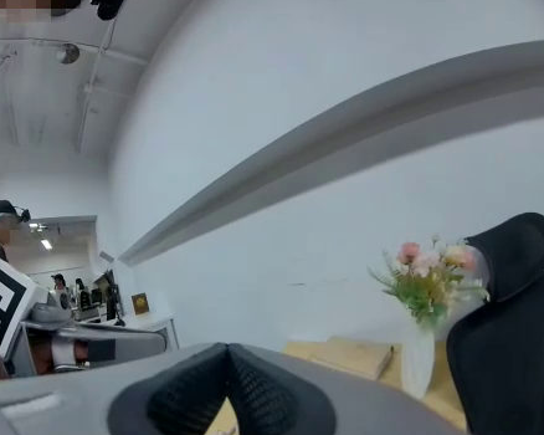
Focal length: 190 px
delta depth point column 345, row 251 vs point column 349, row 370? 25.7 centimeters.
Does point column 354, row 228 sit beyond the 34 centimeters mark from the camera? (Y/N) Y.
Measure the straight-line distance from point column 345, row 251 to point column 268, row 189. 41.7 centimeters.
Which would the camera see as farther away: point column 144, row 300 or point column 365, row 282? Point column 144, row 300.
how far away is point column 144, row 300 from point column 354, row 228 223.6 centimeters.
